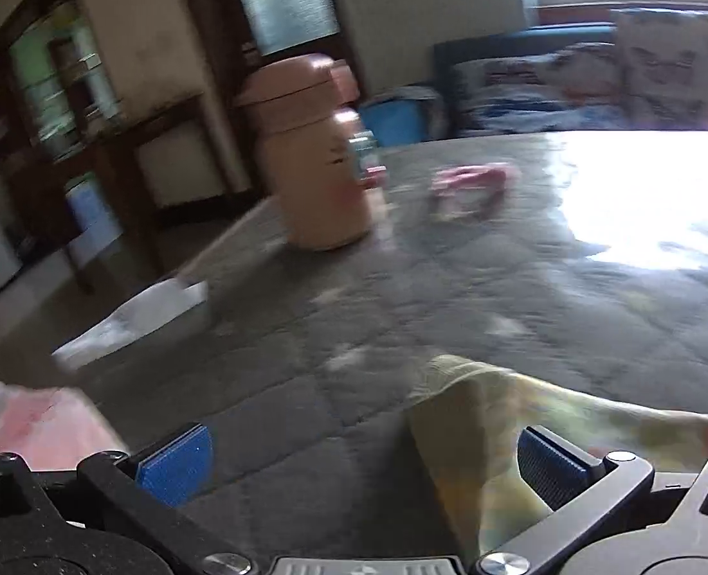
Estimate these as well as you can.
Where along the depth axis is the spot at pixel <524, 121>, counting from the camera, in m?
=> 1.439 metres
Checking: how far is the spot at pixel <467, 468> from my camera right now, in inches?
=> 6.7 inches
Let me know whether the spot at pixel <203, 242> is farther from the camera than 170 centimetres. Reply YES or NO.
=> YES
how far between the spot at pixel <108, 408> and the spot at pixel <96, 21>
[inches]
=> 119.9 inches
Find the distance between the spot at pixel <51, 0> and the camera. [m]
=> 2.411 metres
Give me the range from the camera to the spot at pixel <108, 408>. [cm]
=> 28.2 centimetres
